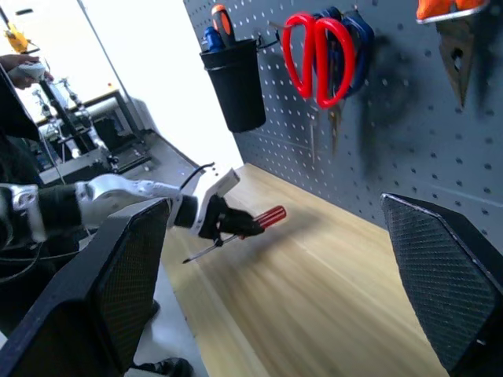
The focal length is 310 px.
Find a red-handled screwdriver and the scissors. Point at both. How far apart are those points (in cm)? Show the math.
Red-handled screwdriver: at (277, 214), depth ≈ 52.1 cm
Scissors: at (317, 27), depth ≈ 27.3 cm
Difference in the image plane ≈ 18.7 cm
Depth difference = 52.1 - 27.3 = 24.8 cm
Distance = √(difference in the image plane² + depth difference²) = √(18.7² + 24.8²) = 31.1 cm
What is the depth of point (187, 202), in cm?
44.6
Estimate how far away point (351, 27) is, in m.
0.281
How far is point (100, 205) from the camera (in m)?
0.372
